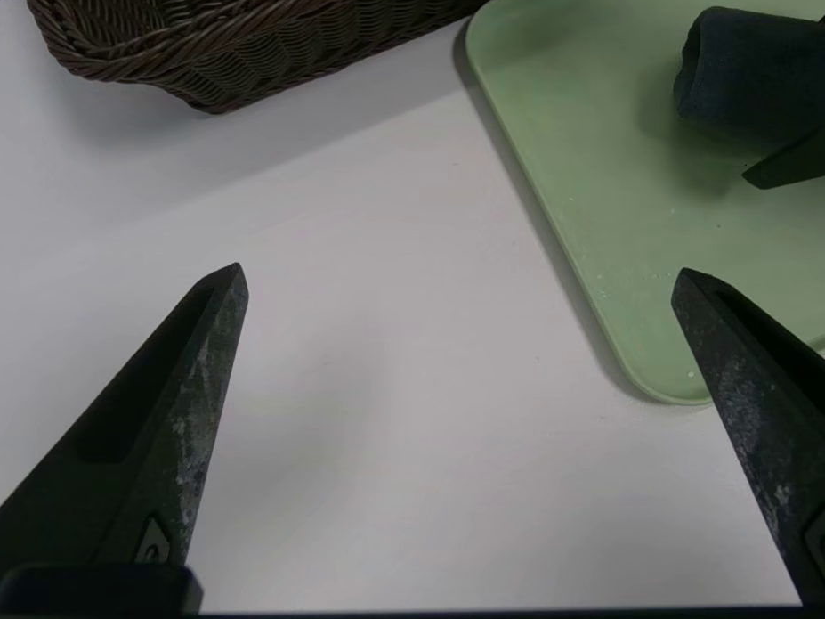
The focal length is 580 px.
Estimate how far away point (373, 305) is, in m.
0.324
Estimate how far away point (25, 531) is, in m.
0.064
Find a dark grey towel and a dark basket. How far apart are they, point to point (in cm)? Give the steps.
Dark grey towel: pixel (761, 85), depth ≈ 29.0 cm
Dark basket: pixel (223, 41), depth ≈ 26.5 cm
Difference in the image plane ≈ 26.6 cm
Depth difference = 29.0 - 26.5 = 2.5 cm
Total distance = √(difference in the image plane² + depth difference²) = √(26.6² + 2.5²) = 26.7 cm
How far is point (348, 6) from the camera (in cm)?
29.9
